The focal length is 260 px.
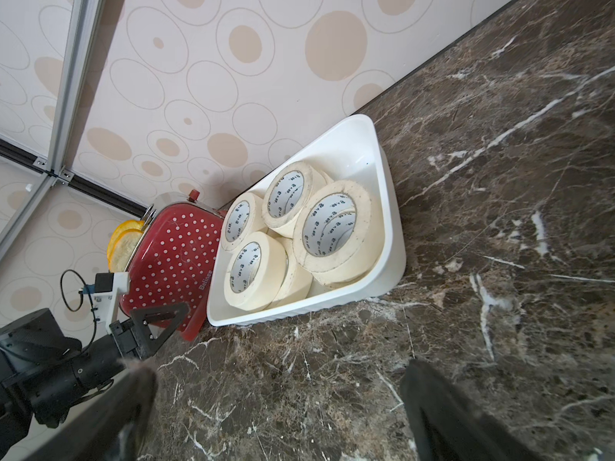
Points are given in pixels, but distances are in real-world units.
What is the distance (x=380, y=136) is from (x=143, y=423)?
0.438 meters

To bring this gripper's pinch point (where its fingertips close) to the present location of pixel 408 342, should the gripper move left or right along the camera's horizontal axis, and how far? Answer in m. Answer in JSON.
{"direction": "right", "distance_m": 0.112}

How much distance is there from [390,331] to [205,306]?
15.90 inches

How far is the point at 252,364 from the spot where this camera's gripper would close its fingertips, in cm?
36.8

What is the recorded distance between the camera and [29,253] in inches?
23.79

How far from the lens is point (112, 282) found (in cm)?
37.8

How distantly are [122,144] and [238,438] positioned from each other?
67.7 cm

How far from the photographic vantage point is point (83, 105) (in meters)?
0.535

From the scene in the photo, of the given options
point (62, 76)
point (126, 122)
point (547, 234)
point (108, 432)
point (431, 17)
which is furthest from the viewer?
point (126, 122)

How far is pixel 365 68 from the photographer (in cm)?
47.7

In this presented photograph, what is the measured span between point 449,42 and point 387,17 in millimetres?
108

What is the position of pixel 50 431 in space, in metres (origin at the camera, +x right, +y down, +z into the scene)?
(-0.618, 0.452, 0.560)

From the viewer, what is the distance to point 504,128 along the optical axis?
0.306 m

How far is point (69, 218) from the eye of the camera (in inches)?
27.17

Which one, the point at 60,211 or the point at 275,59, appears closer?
the point at 275,59

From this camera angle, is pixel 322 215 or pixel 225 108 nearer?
pixel 322 215

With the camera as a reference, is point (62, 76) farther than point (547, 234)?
Yes

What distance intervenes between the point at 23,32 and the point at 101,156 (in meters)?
0.290

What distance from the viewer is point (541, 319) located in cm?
22.7

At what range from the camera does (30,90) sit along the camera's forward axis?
50.2 cm

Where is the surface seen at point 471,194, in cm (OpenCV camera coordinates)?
(17.6, -3.7, 30.2)

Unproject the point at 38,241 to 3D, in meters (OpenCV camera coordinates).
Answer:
(-0.728, 0.028, 0.623)

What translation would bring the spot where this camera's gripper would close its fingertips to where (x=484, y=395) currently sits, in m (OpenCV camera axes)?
(0.153, 0.077, 0.135)

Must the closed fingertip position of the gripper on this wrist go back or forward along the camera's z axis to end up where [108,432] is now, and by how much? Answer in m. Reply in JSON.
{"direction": "back", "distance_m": 0.030}

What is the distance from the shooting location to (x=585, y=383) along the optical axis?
0.657 feet

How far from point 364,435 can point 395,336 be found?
0.321 ft

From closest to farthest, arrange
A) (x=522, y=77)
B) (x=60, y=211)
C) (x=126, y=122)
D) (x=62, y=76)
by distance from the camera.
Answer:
(x=522, y=77) < (x=62, y=76) < (x=126, y=122) < (x=60, y=211)
